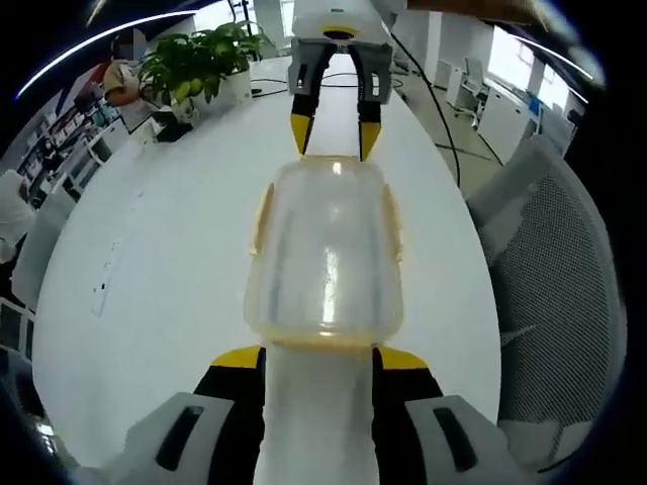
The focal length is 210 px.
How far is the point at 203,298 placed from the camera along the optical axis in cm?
21.2

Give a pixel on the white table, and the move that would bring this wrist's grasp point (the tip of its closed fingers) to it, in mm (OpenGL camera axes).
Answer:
(152,263), offset (-239, 31, -114)

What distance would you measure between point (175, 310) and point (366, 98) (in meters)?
0.31

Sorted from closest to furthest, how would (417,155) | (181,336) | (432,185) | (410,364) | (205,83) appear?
(410,364)
(181,336)
(432,185)
(417,155)
(205,83)

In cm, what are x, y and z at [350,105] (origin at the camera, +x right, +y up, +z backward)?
(7.7, 36.8, -45.3)

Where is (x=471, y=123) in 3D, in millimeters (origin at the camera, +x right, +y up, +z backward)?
(2286, 1903, -2189)

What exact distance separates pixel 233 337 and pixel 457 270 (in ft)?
0.86

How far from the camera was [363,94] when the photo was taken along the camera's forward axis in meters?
0.16

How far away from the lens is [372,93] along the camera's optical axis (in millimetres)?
160

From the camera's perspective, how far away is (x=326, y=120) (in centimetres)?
40.2

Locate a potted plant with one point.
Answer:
[192, 66]

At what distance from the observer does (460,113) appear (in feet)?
7.71

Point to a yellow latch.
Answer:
[261,217]

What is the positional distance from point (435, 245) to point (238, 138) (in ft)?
1.37

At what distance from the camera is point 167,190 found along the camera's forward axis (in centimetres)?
31.9

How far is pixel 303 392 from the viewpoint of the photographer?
0.16 meters

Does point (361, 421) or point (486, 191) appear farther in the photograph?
point (486, 191)

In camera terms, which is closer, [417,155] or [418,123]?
[417,155]

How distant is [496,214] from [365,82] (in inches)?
10.05

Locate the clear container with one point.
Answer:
(324, 253)

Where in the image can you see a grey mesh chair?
(556,273)

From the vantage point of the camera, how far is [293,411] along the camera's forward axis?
15.3cm
